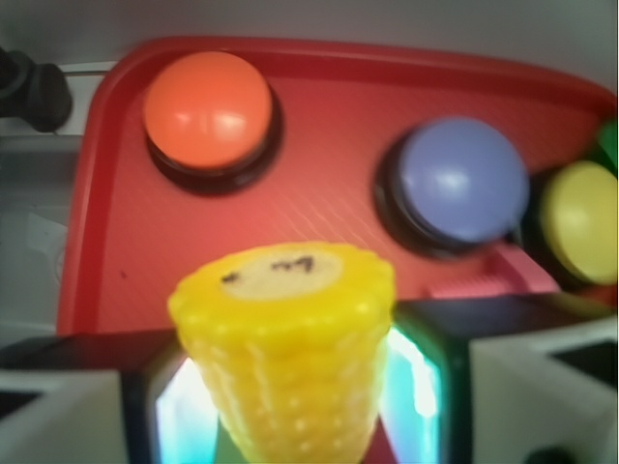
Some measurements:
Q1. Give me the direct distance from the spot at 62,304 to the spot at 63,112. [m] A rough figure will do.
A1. approx. 0.13 m

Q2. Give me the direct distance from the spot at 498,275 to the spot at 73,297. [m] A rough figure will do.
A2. approx. 0.24 m

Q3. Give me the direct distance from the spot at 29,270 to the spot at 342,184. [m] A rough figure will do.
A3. approx. 0.26 m

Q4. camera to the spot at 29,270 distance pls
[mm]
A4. approx. 251 mm

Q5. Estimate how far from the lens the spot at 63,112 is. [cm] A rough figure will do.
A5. approx. 20 cm

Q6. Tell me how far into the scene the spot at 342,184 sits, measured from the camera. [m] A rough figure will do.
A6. approx. 0.20 m

